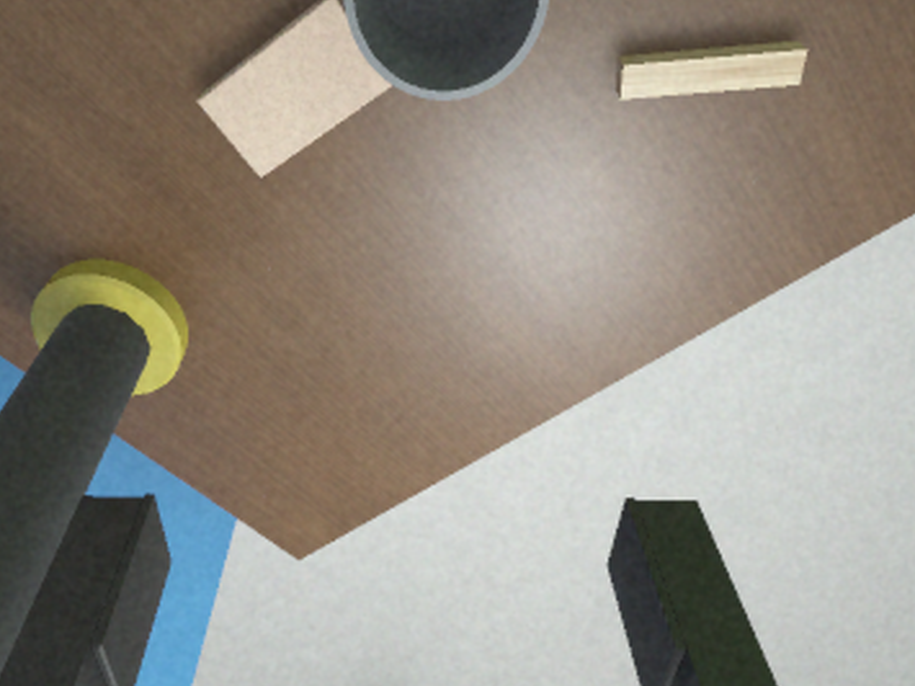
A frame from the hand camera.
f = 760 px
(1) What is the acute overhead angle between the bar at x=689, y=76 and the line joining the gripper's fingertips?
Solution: 6°
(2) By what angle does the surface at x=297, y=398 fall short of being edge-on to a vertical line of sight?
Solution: 90°
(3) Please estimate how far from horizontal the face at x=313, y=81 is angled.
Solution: 0°
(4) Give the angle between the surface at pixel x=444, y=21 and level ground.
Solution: 0°
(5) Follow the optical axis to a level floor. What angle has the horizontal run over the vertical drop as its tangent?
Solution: 36°
